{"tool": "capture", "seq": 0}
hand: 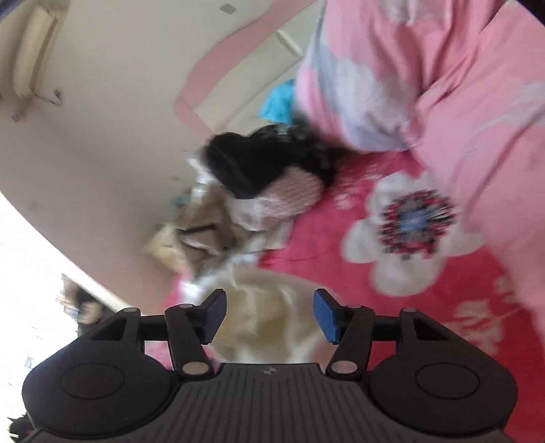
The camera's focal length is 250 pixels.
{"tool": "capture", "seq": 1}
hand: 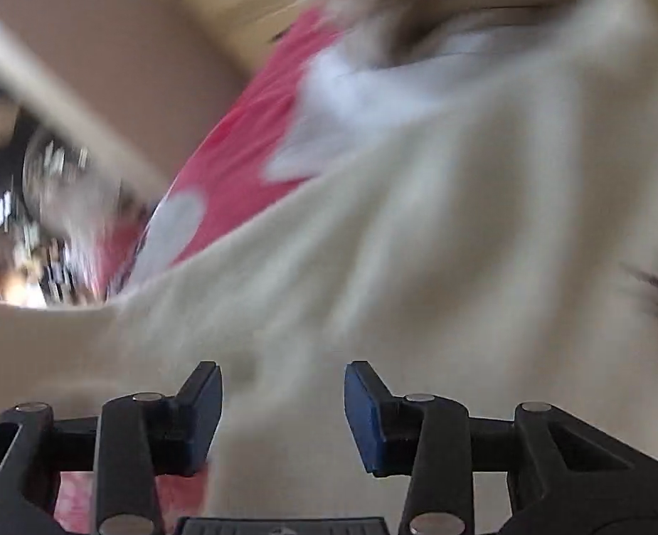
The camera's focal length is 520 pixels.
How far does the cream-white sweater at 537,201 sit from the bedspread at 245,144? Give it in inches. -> 11
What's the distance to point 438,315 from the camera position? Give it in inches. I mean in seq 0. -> 8
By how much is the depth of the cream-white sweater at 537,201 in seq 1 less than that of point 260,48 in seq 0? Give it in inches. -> 30
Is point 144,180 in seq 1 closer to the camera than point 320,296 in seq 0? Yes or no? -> no
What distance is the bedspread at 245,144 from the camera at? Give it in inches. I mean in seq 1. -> 17
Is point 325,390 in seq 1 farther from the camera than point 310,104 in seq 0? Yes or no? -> no
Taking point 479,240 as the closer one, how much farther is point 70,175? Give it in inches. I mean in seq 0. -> 47
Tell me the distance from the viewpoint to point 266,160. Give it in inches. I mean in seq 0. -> 20
